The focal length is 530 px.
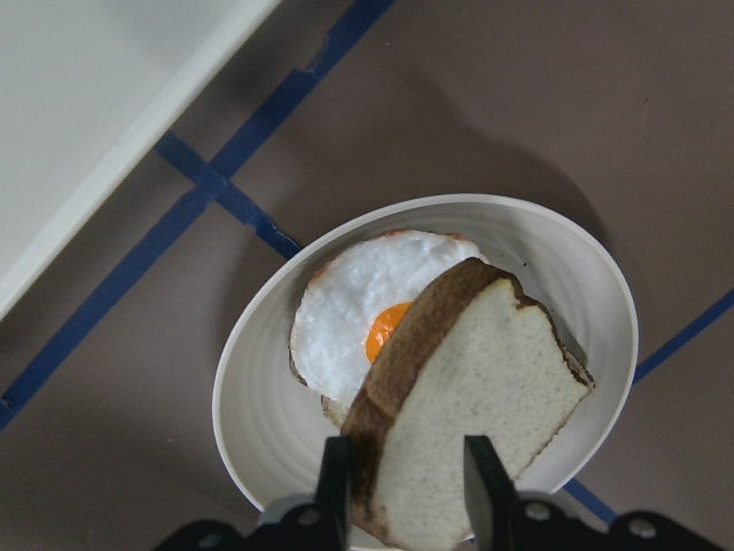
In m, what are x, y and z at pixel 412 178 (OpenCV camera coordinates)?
(0.016, -0.039, 0.221)

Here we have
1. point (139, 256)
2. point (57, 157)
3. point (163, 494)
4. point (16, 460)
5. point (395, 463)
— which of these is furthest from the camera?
point (163, 494)

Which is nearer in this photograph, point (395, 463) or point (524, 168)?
point (395, 463)

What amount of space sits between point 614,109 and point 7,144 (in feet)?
0.776

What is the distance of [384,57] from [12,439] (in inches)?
9.26

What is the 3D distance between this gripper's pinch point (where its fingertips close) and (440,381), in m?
0.028

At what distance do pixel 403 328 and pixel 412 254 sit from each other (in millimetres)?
49

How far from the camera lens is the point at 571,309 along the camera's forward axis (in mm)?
254

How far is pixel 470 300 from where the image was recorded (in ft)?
0.537

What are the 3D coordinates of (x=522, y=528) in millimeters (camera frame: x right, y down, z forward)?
(30, 52, 108)

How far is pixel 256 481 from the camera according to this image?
0.819 feet

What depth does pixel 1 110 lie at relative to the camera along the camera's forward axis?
0.599 ft

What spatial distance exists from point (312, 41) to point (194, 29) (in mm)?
41

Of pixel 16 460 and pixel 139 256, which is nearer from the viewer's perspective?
pixel 139 256

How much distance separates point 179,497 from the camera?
0.901 feet

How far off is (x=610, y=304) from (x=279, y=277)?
0.152 m

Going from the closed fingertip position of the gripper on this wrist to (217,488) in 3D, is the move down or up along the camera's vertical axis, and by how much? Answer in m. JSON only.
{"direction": "down", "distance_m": 0.053}

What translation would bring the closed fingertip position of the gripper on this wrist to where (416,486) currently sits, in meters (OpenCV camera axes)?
(0.003, 0.009, 0.011)

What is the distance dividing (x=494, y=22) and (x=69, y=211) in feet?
0.577

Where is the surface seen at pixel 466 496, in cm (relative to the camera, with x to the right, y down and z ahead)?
(2.8, 6.8, 16.0)

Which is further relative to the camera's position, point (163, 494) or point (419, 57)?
point (163, 494)

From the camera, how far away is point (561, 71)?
0.214m

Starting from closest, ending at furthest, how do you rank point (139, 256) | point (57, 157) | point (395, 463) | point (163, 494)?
point (395, 463)
point (57, 157)
point (139, 256)
point (163, 494)

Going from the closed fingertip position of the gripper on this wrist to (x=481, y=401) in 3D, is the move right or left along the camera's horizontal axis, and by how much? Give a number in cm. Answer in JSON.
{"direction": "right", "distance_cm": 2.5}

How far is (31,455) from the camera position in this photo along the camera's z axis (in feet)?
0.811

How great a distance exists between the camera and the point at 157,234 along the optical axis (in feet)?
0.698

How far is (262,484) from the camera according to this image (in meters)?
0.252
